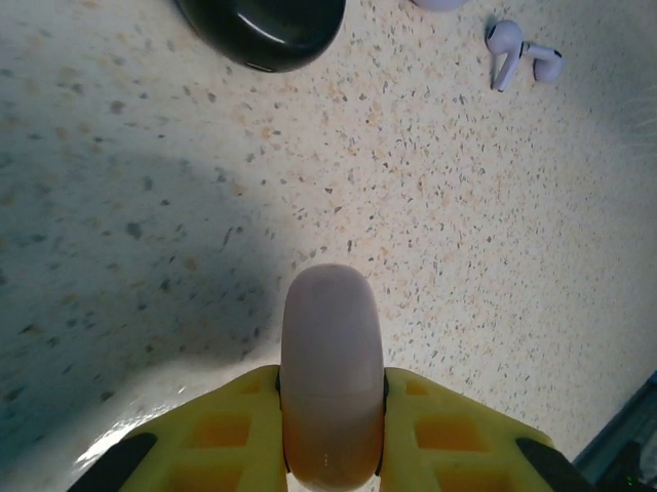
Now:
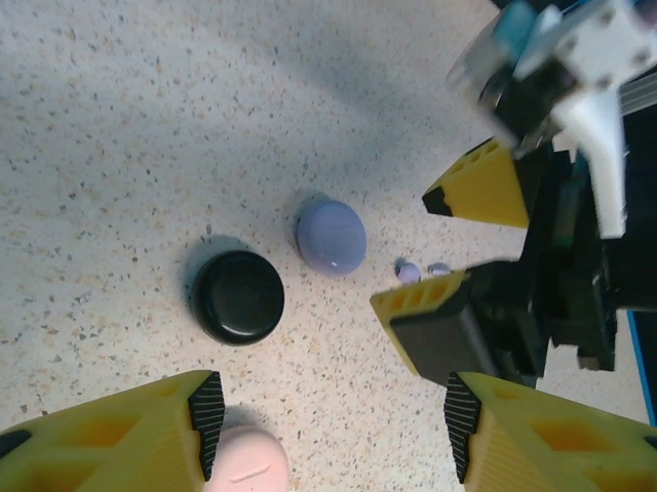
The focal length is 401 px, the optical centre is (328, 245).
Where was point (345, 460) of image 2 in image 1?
[406, 289]
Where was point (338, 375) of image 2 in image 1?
[404, 168]
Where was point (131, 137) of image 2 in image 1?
out of view
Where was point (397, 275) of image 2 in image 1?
[487, 39]
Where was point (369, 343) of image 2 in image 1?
[444, 133]
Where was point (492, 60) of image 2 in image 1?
moved
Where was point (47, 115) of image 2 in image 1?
out of view
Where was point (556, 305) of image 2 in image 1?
out of view
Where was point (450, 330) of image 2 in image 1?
out of view
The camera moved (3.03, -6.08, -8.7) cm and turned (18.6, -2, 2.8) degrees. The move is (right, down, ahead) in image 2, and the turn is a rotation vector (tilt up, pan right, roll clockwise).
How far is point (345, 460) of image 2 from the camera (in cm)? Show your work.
In image 1: (406, 289)
Lens distortion: small
With the camera's turn undone = (406, 289) rotated by (-18.6, 2, -2.8) degrees = (435, 427)
Disparity in x = 435 - 345 = 90 px
Pixels from centre = 435 - 328 = 107 px
Depth = (focal length * move right - pixels from centre * move ahead) / disparity = (401 * 3.03 - 107 * (-8.7)) / 90 = (1215.03 - (-930.9)) / 90 = 2145.93 / 90 = 23.8 cm
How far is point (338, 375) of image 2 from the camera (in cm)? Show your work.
In image 1: (404, 168)
Lens distortion: small
With the camera's turn undone = (404, 168) rotated by (-18.6, 2, -2.8) degrees = (417, 295)
Disparity in y = 295 - 375 = -80 px
Pixels from centre = 295 - 245 = 50 px
Depth = (focal length * move down - pixels from centre * move ahead) / disparity = (401 * (-6.08) - 50 * (-8.7)) / (-80) = (-2438.08 - (-435)) / (-80) = -2003.08 / (-80) = 25.0 cm
